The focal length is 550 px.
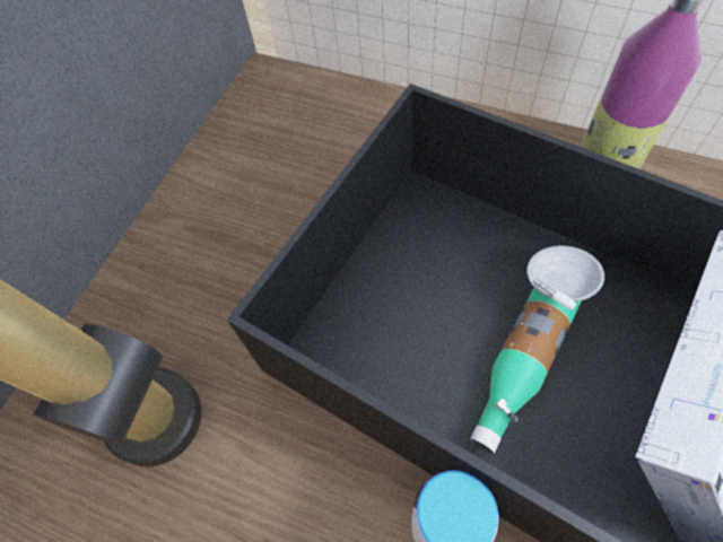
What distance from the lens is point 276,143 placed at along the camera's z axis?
3.026 ft

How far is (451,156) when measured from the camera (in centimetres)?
79.1

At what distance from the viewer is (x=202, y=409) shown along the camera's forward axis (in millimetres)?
709

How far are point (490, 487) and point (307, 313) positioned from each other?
1.114ft

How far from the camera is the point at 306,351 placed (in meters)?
0.73

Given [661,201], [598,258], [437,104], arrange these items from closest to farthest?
[661,201], [437,104], [598,258]

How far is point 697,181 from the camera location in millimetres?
830

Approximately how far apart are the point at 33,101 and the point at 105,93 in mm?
113

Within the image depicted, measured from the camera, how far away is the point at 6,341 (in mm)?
434

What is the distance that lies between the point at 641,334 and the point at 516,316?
160 mm

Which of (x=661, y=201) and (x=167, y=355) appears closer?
(x=661, y=201)

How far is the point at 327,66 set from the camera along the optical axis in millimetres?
1142

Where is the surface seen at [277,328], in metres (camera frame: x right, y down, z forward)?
(-0.106, 0.072, 0.685)

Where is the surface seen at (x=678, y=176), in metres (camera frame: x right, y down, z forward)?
(0.486, -0.145, 0.836)

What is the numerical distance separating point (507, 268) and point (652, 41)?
325 mm

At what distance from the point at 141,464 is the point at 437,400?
1.216 feet

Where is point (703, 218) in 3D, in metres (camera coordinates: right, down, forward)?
(0.398, -0.061, 0.635)

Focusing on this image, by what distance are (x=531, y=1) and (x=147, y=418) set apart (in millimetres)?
816

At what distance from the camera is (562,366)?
27.65 inches

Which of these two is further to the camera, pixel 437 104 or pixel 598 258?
pixel 598 258

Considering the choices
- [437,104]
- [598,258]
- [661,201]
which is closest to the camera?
[661,201]

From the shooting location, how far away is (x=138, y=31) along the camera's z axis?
752 mm
